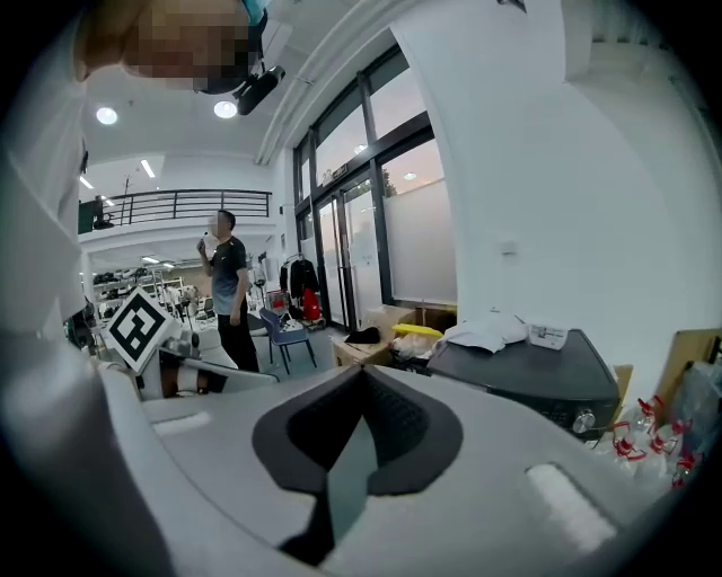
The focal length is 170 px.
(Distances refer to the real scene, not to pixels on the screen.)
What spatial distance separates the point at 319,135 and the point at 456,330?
13.357 ft

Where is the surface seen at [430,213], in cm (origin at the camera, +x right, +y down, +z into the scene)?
(67.7, -70.6, 154.5)

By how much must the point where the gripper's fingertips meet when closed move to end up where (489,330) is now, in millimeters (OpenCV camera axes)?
(460, 110, 409)

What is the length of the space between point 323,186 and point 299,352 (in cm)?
265.4

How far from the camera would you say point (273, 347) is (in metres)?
2.401

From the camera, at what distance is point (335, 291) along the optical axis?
2.908m

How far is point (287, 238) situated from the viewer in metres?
3.575

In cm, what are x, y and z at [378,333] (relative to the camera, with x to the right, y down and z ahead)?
(15.9, 45.1, 156.9)

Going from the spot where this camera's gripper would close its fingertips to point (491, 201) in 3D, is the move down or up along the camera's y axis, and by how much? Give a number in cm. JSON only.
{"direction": "up", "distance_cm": 60.8}

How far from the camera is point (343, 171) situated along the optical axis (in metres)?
2.195

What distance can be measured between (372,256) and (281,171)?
135.12 inches

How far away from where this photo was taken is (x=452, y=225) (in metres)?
1.106

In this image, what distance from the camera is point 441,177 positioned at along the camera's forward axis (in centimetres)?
139.3

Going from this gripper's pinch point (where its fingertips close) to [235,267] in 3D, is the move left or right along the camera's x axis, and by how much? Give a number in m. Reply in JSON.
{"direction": "left", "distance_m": 1.042}

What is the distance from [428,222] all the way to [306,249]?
2625 millimetres

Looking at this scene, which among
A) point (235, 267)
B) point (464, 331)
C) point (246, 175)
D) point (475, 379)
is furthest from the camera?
point (246, 175)

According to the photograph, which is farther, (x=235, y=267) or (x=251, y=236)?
(x=251, y=236)

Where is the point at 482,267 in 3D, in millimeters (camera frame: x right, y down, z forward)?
(827, -120, 1029)

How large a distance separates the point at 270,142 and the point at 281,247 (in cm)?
270.7

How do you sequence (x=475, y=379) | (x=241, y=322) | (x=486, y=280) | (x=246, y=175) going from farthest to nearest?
1. (x=246, y=175)
2. (x=241, y=322)
3. (x=486, y=280)
4. (x=475, y=379)

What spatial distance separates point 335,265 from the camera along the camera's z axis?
280.3 cm

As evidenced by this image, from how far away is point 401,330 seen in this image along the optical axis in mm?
1226

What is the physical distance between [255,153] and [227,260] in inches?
177.66

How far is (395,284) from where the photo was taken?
1997 mm

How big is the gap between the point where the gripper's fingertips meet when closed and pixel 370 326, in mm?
1614

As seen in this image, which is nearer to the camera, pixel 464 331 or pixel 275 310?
pixel 464 331

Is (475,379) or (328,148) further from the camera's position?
(328,148)
